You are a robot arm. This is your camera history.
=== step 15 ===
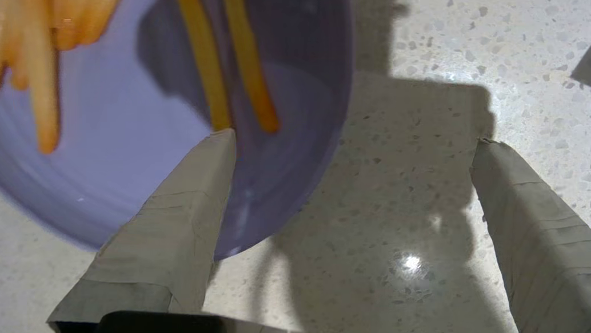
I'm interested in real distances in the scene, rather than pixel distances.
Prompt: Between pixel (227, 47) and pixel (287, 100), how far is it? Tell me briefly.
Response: ~0.036 m

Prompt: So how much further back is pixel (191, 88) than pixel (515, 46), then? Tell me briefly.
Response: Around 0.040 m, I think.

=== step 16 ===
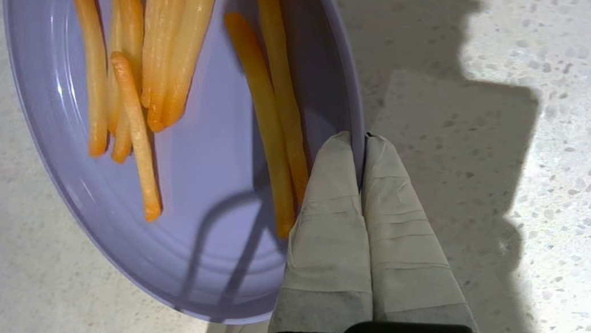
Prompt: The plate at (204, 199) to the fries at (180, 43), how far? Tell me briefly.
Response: Straight line: 0.075 m.

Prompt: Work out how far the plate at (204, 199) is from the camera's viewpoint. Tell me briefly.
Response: 0.190 m or so.

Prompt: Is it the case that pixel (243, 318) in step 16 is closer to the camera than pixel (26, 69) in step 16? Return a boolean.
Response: true

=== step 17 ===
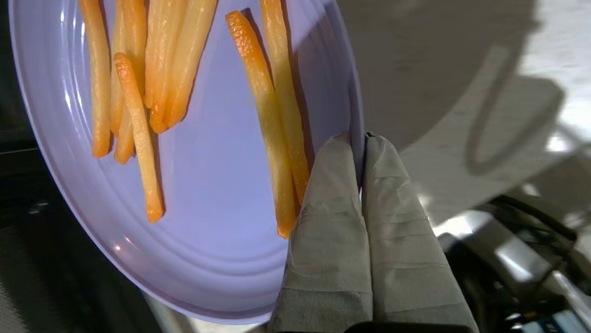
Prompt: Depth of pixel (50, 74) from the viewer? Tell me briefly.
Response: 0.195 m from the camera.

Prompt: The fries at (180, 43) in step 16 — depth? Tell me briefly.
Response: The fries at (180, 43) in step 16 sits about 0.166 m away.

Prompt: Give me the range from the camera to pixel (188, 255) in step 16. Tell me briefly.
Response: It's roughly 0.197 m from the lens.

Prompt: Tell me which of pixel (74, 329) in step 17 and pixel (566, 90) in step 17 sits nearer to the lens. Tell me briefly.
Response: The closer one is pixel (566, 90) in step 17.

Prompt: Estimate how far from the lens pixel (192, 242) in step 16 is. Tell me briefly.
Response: About 0.196 m.

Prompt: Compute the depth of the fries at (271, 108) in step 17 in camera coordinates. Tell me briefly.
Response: 0.134 m or so.

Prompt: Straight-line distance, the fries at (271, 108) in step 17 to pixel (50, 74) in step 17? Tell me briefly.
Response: Straight line: 0.134 m.

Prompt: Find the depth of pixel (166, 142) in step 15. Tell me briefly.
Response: Pixel (166, 142) in step 15 sits about 0.188 m away.

